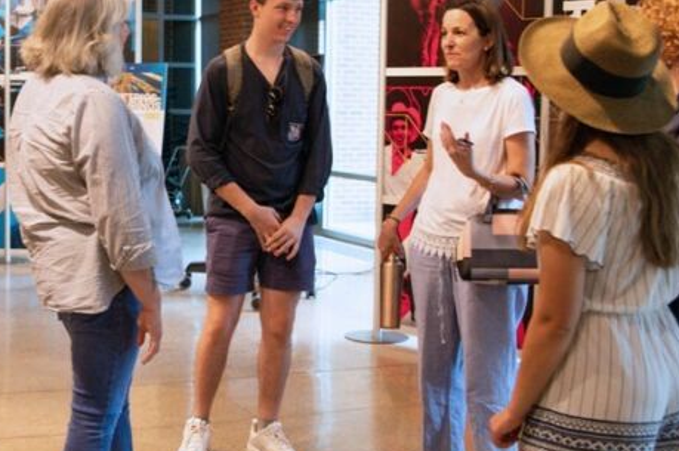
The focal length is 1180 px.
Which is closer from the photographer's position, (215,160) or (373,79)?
(215,160)

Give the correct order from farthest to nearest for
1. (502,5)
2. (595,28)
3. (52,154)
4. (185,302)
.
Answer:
(185,302), (502,5), (52,154), (595,28)

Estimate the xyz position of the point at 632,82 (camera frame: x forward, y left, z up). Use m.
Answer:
(1.89, -0.47, 0.23)

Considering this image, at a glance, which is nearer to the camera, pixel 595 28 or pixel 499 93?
pixel 595 28

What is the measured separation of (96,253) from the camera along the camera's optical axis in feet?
8.51

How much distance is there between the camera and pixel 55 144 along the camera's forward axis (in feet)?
8.38

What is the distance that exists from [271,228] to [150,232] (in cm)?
109

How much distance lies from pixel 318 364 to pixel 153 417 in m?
1.14

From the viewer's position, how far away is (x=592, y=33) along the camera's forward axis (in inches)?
74.4

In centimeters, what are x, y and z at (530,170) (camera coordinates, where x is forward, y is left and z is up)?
(325, -53, 15)

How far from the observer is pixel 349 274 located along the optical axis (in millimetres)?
8633

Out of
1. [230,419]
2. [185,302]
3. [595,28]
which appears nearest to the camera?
[595,28]

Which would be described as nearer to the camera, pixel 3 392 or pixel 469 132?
pixel 469 132

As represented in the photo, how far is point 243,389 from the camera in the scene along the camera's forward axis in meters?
4.97

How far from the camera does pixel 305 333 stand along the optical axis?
6225mm

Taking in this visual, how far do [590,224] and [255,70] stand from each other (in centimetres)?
204

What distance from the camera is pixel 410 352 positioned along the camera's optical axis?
577 centimetres

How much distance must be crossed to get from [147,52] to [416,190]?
11.7 meters

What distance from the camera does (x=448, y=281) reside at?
3288mm

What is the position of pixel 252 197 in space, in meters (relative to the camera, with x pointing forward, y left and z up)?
(3.74, 0.27, 0.09)

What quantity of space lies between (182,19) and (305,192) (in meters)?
11.5

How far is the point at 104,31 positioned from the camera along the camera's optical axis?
2.65 meters

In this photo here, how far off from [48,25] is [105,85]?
18cm
